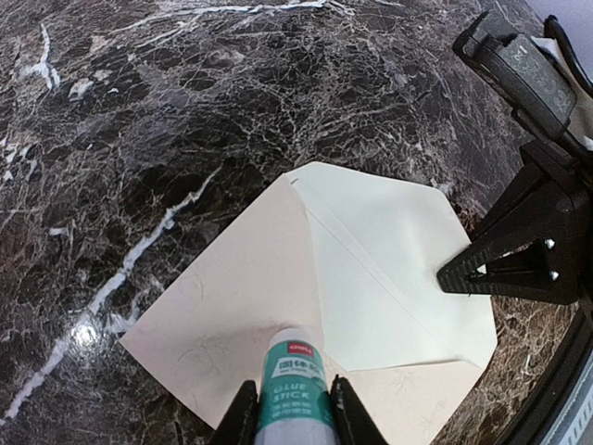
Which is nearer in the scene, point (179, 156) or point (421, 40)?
point (179, 156)

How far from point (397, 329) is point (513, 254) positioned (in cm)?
8.0

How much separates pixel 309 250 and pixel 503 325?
144mm

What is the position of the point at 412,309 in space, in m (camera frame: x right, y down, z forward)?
(0.065, 0.045, 0.155)

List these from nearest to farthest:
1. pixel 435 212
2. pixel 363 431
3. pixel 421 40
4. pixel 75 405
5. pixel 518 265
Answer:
1. pixel 363 431
2. pixel 75 405
3. pixel 518 265
4. pixel 435 212
5. pixel 421 40

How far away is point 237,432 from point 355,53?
8.40 inches

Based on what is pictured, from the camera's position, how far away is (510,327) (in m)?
0.170

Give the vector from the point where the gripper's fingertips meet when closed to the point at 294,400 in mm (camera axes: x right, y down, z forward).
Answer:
(-1, -7, -17)

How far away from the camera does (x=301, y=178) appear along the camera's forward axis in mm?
159

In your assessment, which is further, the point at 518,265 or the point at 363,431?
the point at 518,265

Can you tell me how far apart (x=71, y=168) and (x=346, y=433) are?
0.528 feet

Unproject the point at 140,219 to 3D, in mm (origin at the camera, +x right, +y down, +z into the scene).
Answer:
(-69, -2, 137)

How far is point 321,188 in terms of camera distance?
16.0 cm

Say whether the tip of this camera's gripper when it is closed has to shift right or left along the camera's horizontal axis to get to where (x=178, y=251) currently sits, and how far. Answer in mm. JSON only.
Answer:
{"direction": "left", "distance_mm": 52}

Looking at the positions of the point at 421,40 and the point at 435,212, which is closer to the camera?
the point at 435,212

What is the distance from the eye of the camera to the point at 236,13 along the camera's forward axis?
0.176 meters

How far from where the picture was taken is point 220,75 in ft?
0.533

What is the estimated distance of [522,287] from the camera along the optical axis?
132 mm

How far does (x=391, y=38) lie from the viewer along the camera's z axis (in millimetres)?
202

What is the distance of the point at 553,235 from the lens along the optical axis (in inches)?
4.12

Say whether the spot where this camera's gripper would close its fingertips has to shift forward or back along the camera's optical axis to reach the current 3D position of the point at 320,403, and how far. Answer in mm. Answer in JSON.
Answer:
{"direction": "back", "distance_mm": 18}

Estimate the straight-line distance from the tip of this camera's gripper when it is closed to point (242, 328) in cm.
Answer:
4.9

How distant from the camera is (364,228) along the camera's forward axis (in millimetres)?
159

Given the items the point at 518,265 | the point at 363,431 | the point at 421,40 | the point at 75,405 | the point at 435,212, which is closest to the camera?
the point at 363,431

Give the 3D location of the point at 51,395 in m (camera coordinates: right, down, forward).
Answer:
(-0.113, 0.082, 0.107)

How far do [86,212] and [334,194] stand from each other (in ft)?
0.407

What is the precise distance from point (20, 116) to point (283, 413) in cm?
19.7
